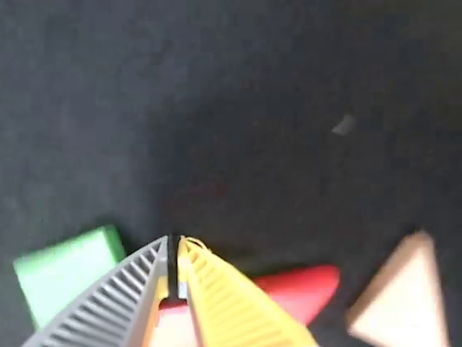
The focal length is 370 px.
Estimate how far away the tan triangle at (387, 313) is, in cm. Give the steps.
Physical size ≈ 3.0 cm
Edges: (346, 320), (444, 305)
Size in pixels = √((444 - 346)² + (320 - 305)²) = 99 px
Depth = focal length × physical size / size in pixels = 370 × 3.0 / 99 = 11.2 cm
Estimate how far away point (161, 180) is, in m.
0.11
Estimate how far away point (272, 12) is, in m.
0.09
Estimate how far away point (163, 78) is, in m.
0.10
